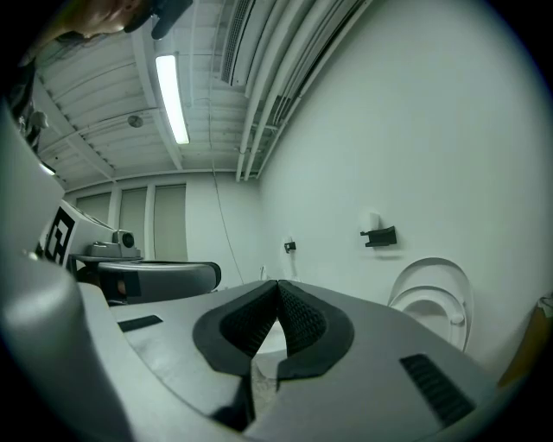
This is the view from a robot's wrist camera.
<question>Give the depth of the roll at <371, 221> relative to the camera. A rough figure will do. Spell it out.</question>
<answer>Sixty-four centimetres.</answer>
<question>Is the holder at <380, 236> in excess of 50 centimetres from the lens?</question>
<answer>Yep.</answer>
<question>Tell me the distance from the viewpoint to the spot at <320, 280>. A rough figure will do. Spell it out.</question>
<answer>One hundred seventeen centimetres.</answer>
